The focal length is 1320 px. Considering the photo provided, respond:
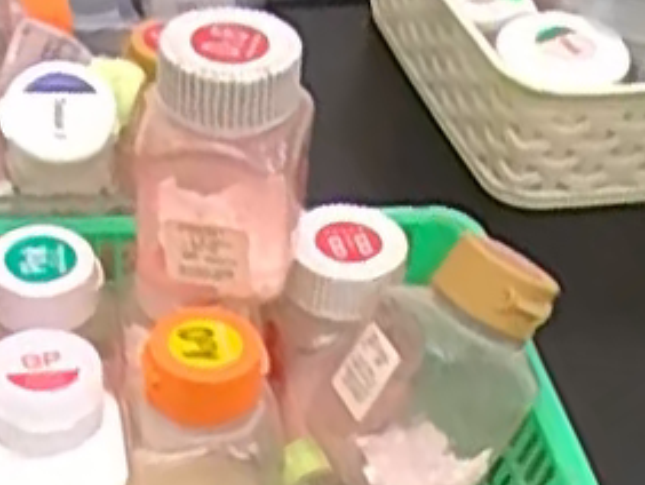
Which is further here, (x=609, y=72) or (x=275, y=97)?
(x=609, y=72)

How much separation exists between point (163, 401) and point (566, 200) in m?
0.257

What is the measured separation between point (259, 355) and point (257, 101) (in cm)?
6.4

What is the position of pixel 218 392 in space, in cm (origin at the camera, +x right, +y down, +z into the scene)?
(-2.6, 3.8, 33.0)

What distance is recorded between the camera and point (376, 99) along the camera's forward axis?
2.286 ft

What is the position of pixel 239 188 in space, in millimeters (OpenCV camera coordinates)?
(-24, -15, 378)

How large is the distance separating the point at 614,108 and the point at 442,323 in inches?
7.67

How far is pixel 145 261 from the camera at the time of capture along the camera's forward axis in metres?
0.357

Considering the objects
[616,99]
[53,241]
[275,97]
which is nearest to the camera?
[275,97]

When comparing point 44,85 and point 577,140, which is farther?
point 577,140

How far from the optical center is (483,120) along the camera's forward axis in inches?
20.90

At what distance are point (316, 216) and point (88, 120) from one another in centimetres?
7.4

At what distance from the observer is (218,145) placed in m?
0.327

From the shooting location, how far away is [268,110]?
0.323 meters

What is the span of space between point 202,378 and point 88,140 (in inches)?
3.85

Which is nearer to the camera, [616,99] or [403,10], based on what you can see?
[616,99]

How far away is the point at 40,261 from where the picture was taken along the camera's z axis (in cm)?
35.5

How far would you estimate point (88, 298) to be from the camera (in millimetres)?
354

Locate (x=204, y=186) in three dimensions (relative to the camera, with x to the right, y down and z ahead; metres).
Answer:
(-0.034, -0.016, 0.376)

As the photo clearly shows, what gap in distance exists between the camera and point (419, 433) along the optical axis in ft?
1.267

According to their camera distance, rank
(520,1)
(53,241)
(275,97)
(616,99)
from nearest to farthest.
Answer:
(275,97), (53,241), (616,99), (520,1)

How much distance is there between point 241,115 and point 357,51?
365 mm

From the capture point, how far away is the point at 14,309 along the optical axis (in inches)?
13.80
